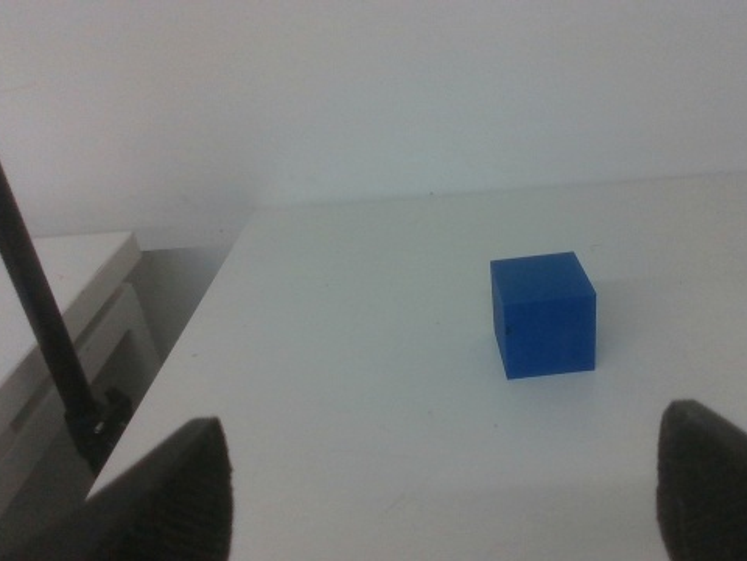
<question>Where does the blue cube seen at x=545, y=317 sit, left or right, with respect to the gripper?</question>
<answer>Should be right.</answer>
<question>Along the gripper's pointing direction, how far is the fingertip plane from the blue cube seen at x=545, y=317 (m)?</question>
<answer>About 0.243 m.</answer>
